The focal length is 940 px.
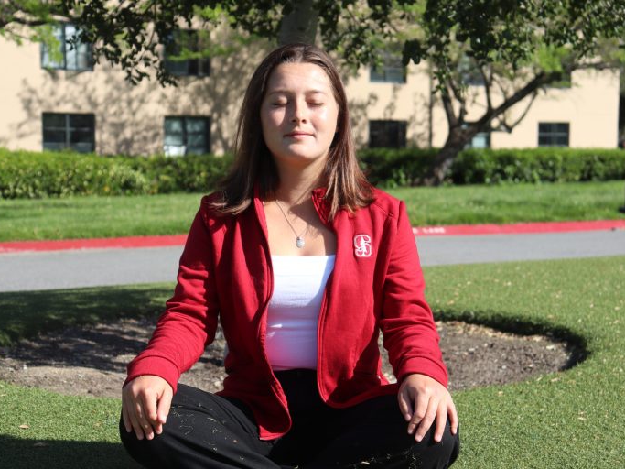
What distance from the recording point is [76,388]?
18.0ft

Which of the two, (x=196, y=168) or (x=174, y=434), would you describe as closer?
(x=174, y=434)

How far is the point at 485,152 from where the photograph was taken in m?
28.3

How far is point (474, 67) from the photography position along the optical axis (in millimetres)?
25762

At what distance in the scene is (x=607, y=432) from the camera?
4.32 metres

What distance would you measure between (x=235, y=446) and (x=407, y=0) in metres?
3.51

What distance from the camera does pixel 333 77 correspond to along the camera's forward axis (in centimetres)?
327

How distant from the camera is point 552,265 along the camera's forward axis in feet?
34.3

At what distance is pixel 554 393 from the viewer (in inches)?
198

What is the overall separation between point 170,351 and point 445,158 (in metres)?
24.4

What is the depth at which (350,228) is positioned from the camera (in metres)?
3.23

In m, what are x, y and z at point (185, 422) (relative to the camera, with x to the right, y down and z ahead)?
(-0.38, 0.57, 2.83)

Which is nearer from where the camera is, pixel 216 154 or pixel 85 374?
pixel 85 374

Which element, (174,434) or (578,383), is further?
(578,383)

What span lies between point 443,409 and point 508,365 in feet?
11.8

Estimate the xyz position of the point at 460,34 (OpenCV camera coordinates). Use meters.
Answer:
(0.86, -1.17, 5.48)

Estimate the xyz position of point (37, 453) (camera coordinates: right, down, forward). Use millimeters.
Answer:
(-1202, 956, 4071)

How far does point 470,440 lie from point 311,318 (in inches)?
56.3

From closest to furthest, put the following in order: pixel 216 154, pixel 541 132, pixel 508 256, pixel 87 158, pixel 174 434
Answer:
pixel 174 434
pixel 508 256
pixel 87 158
pixel 216 154
pixel 541 132

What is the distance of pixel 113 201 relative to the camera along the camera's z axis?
19513 millimetres

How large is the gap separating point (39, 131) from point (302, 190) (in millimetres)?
23565

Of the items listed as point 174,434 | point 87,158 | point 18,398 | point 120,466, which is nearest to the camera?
point 174,434

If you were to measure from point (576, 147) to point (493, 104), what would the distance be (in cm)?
333
